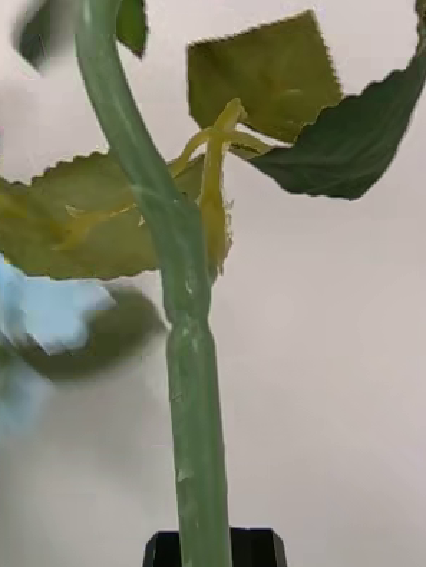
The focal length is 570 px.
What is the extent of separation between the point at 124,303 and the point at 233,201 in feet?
0.329

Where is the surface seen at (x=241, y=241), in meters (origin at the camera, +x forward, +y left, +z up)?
(0.368, -0.019, 0.027)

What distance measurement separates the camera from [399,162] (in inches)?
14.09

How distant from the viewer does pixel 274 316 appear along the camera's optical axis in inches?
13.41

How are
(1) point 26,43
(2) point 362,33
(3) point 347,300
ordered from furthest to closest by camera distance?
(1) point 26,43 > (2) point 362,33 > (3) point 347,300

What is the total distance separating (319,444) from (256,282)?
4.10 inches

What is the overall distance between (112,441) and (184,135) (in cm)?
22.3

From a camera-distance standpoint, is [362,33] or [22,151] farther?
[22,151]

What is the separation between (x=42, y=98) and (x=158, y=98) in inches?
4.53

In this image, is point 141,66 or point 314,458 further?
point 141,66

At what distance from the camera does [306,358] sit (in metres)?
0.325

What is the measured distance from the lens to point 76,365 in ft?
1.201

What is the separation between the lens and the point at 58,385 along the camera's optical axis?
36.4 cm

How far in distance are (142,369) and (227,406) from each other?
0.060m

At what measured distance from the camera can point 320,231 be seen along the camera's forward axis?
1.163 feet

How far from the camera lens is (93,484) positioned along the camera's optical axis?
33.1cm

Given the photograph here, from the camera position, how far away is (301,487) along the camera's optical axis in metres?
0.298

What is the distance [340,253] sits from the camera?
0.345 metres

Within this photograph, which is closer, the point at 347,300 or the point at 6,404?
the point at 347,300

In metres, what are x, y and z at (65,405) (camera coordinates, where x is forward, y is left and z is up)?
(0.357, 0.093, -0.077)

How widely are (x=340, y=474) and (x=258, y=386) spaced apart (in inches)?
2.52

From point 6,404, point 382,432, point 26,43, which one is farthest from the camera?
point 26,43

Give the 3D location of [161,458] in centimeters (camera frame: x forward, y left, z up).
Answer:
(32.5, 3.0, -10.0)
